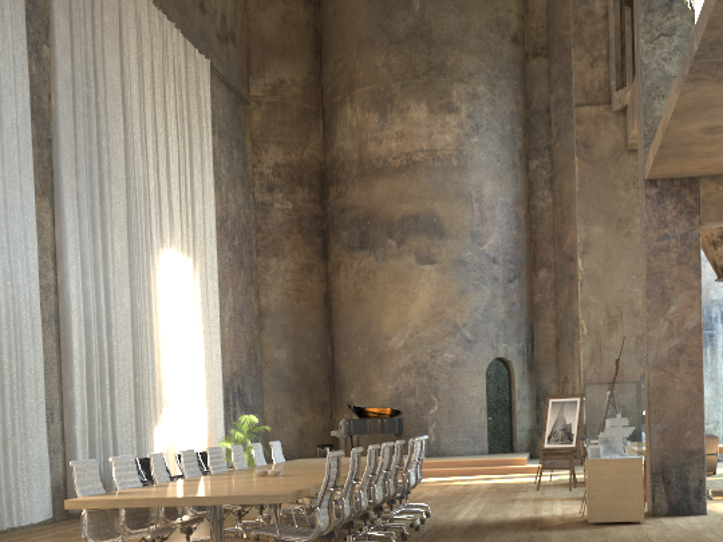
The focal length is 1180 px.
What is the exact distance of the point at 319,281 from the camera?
2954 centimetres

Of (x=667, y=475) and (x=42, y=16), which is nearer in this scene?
(x=667, y=475)

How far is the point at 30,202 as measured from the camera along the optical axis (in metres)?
16.0

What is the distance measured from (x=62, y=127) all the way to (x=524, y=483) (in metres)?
9.84

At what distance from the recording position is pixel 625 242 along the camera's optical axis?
67.7 ft

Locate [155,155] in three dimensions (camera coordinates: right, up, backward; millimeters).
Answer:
(-3592, 1957, -21299)

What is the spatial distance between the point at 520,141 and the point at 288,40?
6066 mm

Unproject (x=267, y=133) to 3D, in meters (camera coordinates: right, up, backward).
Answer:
(-2.25, 3.20, -29.11)

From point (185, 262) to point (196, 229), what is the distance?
997 millimetres

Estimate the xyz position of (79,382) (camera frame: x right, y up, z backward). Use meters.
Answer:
(-4.06, -1.59, -16.95)

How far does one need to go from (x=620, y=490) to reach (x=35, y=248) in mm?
8359

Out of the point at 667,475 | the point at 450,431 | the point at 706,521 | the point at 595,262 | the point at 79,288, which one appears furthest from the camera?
the point at 450,431

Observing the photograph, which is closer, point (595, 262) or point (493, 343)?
point (595, 262)

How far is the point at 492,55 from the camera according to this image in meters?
28.7

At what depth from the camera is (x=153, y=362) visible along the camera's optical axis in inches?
790

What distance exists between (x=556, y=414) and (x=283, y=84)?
44.0 ft

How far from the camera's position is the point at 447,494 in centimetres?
1867

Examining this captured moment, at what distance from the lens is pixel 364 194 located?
28.5 meters

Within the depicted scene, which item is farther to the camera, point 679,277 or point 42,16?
point 42,16

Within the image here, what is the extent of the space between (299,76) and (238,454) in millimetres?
18068

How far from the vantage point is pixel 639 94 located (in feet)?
46.8

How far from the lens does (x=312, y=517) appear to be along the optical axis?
372 inches

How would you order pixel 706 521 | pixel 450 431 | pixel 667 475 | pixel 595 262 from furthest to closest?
pixel 450 431 → pixel 595 262 → pixel 667 475 → pixel 706 521
